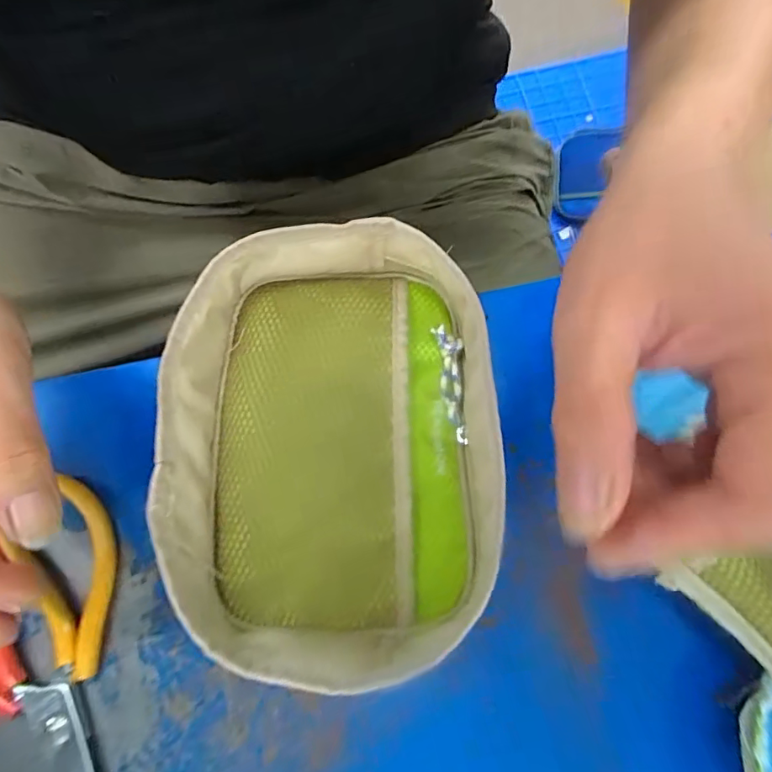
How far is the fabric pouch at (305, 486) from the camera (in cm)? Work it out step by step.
Edges: (329, 224), (329, 696)
True size ≈ 23.9 cm
Apparent size = 696 − 224 = 472 px
Focal length ≈ 490 px
Distance from the camera = focal length × true size / apparent size = 490 × 23.9 / 472 = 24.8 cm
